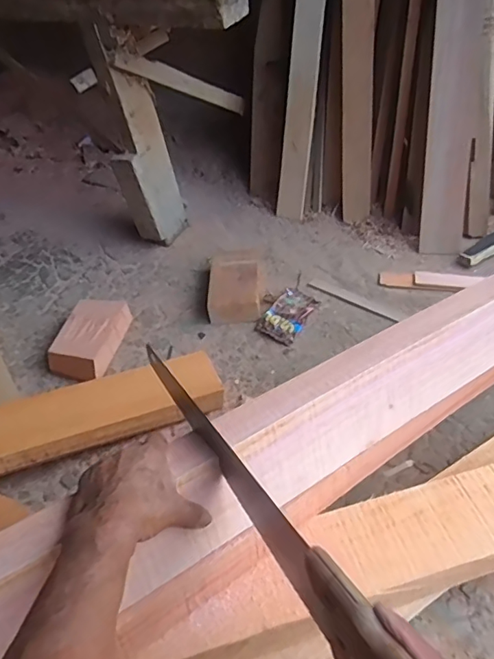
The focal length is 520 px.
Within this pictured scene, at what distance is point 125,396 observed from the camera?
103.8 centimetres

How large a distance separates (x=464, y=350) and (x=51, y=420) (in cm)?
72.7

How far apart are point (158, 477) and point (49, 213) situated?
56.41 inches

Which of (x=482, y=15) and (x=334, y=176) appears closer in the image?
(x=482, y=15)

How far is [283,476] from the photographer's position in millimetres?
623

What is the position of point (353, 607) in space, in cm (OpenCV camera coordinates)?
(7.6, 19.7, 36.6)

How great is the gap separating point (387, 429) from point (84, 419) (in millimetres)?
573

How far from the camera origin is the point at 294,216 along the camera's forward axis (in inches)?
60.26

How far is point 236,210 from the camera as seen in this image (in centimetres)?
160.3

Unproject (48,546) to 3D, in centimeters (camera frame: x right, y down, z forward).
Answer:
(-17.9, 19.7, 49.1)

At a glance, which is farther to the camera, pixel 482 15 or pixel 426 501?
pixel 482 15

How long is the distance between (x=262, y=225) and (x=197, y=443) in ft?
3.47

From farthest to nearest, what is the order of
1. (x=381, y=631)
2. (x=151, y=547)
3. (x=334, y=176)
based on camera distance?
1. (x=334, y=176)
2. (x=151, y=547)
3. (x=381, y=631)

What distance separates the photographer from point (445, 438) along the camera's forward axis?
3.192 ft

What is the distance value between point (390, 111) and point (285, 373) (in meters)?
0.76

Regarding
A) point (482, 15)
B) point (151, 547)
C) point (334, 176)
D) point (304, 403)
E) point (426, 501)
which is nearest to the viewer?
point (151, 547)

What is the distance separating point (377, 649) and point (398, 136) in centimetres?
128.0

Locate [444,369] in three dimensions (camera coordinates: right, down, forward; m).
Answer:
(0.286, 0.058, 0.727)

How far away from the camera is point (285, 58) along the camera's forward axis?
1.40 m

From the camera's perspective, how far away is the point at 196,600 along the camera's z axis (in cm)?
62.0

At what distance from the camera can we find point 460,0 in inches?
44.30

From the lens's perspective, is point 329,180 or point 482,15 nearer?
point 482,15

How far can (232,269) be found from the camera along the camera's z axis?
1.30 metres
